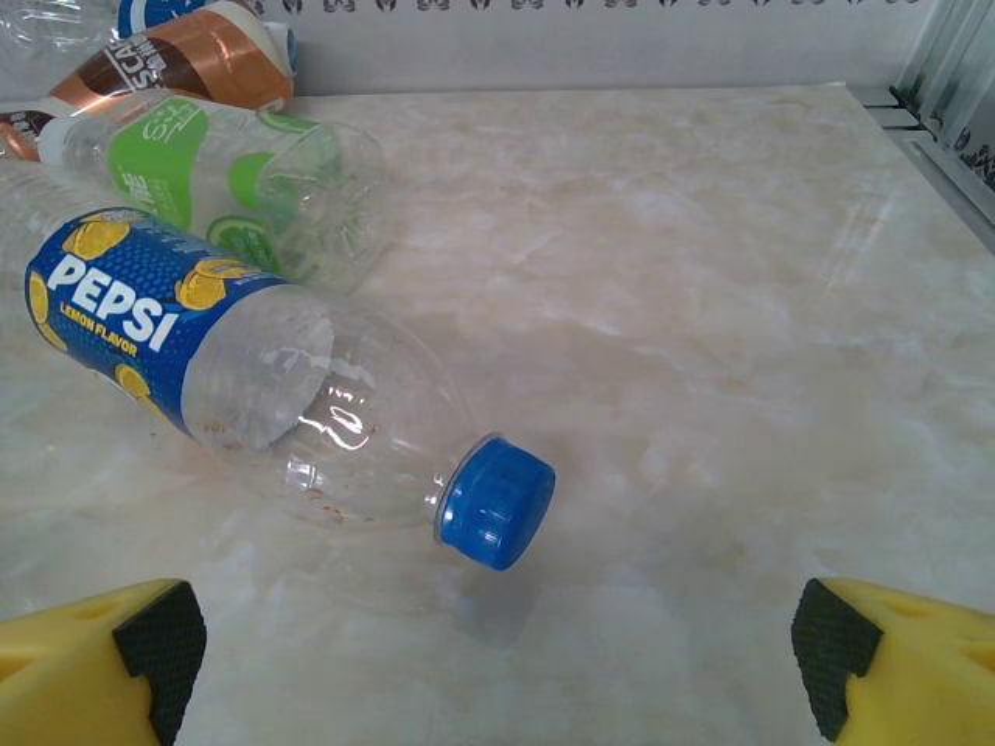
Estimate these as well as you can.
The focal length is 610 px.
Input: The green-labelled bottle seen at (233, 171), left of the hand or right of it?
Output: left
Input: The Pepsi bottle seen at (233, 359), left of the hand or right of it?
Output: left
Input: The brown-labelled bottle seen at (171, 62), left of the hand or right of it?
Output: left
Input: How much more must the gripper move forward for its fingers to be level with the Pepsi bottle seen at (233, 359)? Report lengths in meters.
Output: 0.081 m
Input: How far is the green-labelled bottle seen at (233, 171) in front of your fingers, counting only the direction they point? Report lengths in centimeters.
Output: 16.4 cm
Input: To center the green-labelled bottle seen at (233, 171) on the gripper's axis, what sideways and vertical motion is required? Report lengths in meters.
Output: left by 0.096 m, then up by 0.044 m
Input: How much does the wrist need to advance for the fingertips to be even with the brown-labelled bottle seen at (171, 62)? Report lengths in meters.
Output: 0.268 m
